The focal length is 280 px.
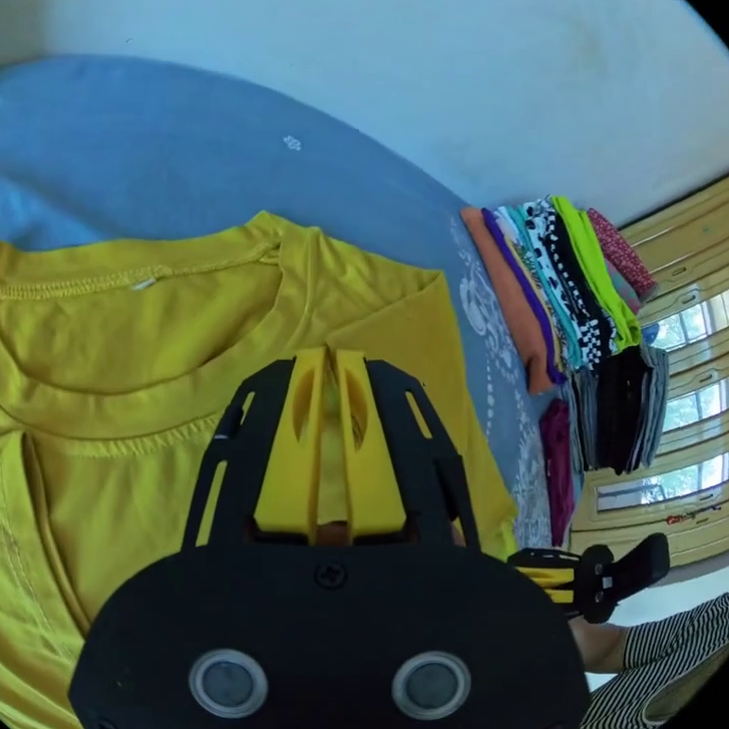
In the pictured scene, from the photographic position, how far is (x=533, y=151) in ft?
2.296

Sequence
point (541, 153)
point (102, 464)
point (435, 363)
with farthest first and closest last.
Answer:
point (541, 153) → point (435, 363) → point (102, 464)

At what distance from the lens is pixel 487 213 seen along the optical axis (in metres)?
0.768

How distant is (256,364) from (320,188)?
0.301 metres

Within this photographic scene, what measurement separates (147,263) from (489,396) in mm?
621

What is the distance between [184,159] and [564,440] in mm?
1276

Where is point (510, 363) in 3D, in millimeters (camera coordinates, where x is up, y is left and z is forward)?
(2, -403, 723)

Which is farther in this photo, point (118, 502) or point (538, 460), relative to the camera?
point (538, 460)

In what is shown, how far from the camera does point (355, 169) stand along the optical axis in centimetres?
46.0

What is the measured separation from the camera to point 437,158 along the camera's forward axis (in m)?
0.708

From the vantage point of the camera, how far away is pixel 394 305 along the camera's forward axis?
0.397m

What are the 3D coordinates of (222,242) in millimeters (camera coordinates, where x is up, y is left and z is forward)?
(123, 140, 242)

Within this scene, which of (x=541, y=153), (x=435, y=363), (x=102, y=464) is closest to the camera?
(x=102, y=464)

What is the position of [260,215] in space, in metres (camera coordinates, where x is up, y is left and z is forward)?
(0.169, 0.113, 0.275)

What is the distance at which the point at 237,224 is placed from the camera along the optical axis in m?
0.264

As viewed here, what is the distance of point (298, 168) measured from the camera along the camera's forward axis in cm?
35.8

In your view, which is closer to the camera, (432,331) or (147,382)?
(147,382)

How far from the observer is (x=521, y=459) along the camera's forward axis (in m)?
0.635

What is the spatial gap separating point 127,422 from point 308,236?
0.263 meters

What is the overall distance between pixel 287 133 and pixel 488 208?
32.76 inches

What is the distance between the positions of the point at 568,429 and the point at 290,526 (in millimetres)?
1274

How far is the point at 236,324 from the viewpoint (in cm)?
23.0
